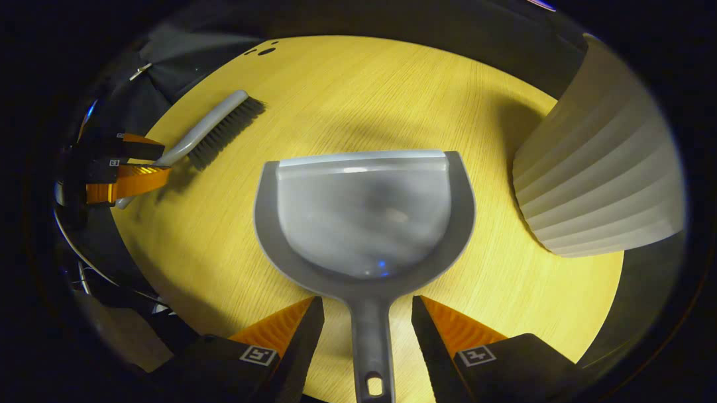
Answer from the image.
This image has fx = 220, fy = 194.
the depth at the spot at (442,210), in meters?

~0.184 meters.

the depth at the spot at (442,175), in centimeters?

~19.3 centimeters.

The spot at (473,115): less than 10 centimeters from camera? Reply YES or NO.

NO.

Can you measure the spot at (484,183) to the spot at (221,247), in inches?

~11.9 inches.

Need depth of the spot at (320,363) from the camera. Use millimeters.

~140 millimeters.

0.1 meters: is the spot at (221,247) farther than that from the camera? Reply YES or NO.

YES.

